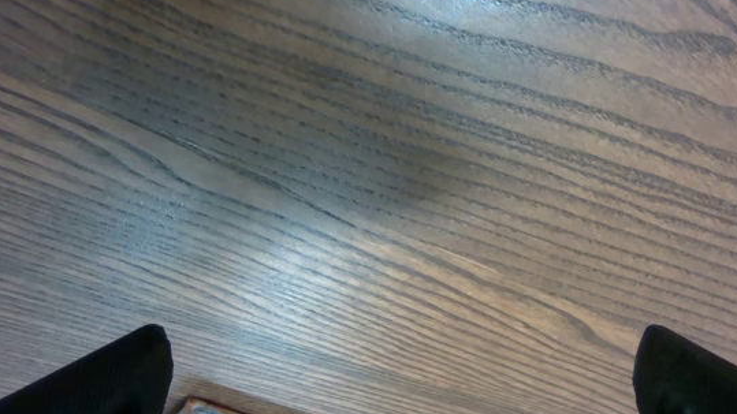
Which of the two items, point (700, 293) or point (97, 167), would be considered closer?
point (97, 167)

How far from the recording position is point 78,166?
0.503 ft

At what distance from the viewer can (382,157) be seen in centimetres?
15.8

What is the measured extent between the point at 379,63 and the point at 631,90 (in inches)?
3.57

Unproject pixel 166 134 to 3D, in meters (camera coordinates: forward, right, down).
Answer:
(0.149, -0.067, -0.024)

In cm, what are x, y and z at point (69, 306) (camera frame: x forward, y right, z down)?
(18.3, -11.8, 3.9)

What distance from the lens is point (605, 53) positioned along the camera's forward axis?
0.473 feet

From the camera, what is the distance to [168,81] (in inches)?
5.55

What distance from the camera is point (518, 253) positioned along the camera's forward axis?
18.5cm

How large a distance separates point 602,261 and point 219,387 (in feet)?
0.60

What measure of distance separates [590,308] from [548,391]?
5.9 centimetres

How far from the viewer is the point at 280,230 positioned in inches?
6.73

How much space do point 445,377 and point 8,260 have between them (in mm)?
189

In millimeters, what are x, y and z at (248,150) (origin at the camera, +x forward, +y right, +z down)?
(154, -41, -19)

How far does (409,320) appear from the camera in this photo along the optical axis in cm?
19.9

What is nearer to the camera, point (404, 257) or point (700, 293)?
point (404, 257)

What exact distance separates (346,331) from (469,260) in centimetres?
6.3

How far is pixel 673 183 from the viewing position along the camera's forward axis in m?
0.17

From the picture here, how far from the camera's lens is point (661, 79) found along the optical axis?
0.15 metres

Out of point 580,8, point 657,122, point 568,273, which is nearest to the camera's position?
point 580,8

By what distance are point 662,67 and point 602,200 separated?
5.4 centimetres

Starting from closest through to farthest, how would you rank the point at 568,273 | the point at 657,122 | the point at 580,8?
the point at 580,8
the point at 657,122
the point at 568,273
